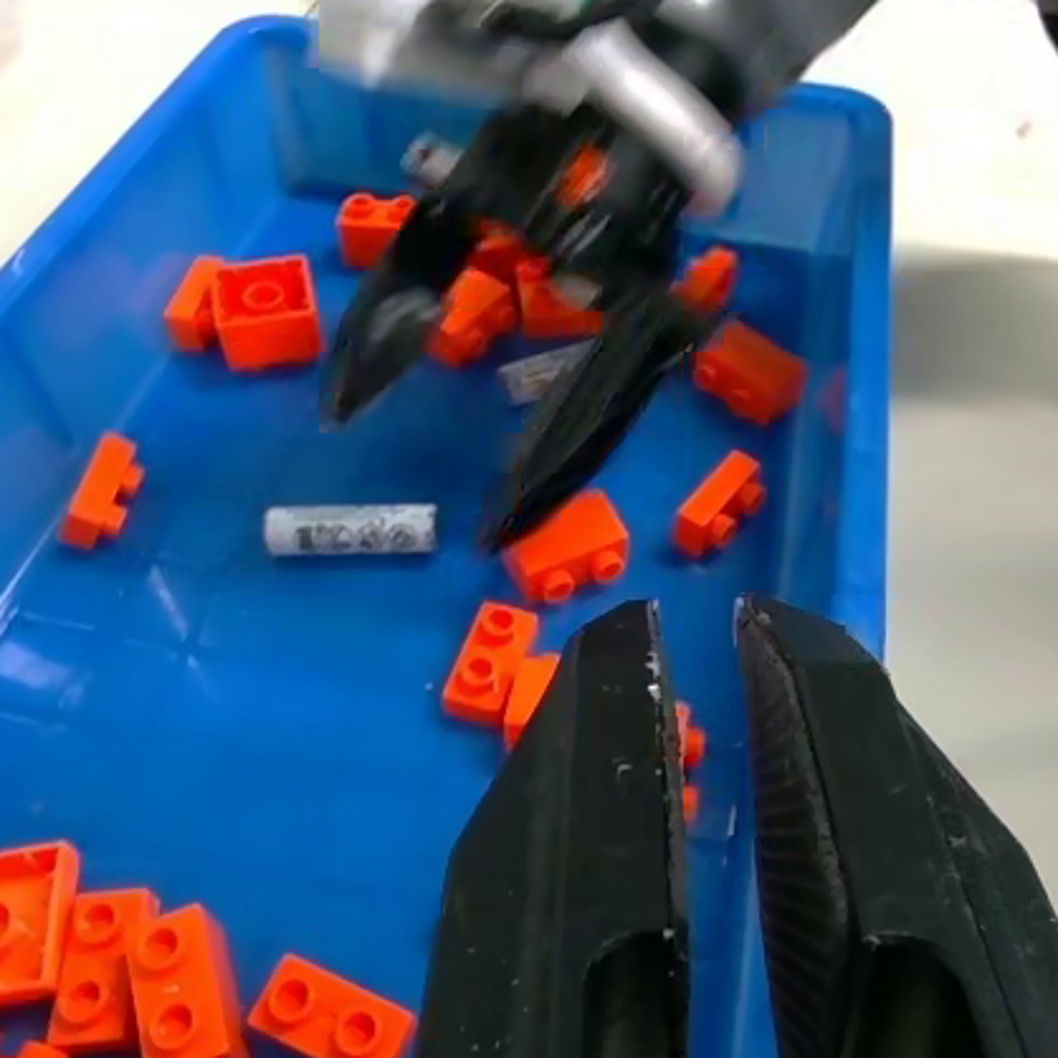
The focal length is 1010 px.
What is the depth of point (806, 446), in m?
0.29
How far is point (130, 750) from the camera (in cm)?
23.7
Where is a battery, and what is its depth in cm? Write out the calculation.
Location: (353, 530)
Edges: (264, 532), (433, 529)
Size in the image = sqrt((433 - 264)^2 + (532 - 529)^2) = 169 px
True size: about 4.5 cm
Depth = focal length * true size / size in the image = 1010 * 4.5 / 169 = 26.9 cm
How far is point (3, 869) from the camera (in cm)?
20.6
